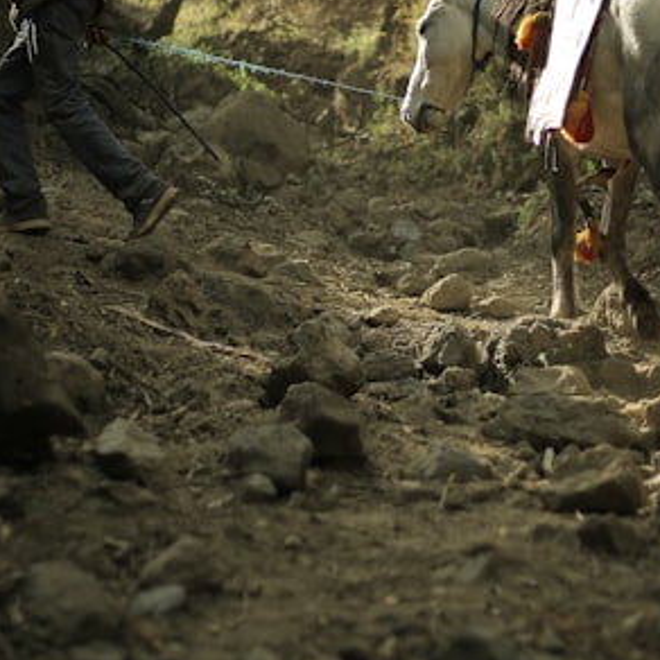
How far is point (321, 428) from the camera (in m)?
5.320
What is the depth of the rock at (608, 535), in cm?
468.0
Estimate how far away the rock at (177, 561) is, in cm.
427.0
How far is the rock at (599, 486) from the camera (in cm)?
498.8
